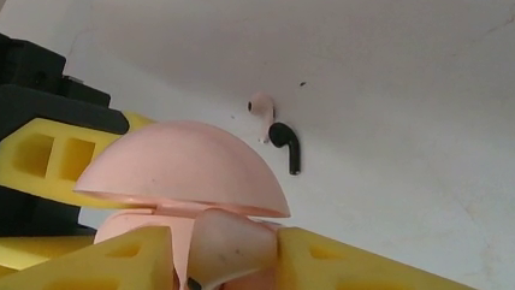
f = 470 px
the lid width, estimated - 0.7 inches
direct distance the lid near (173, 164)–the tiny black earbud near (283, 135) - 7.7 inches
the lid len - 1.5 inches
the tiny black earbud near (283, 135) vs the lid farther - the tiny black earbud
